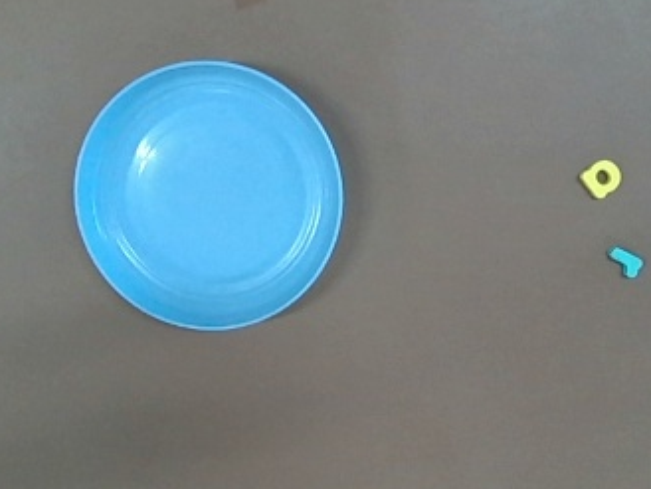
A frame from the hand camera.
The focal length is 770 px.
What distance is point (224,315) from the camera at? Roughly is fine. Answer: Looks like 23 inches.
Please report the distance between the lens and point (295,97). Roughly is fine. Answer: Around 22 inches.
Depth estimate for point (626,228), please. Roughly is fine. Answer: 23 inches, roughly.
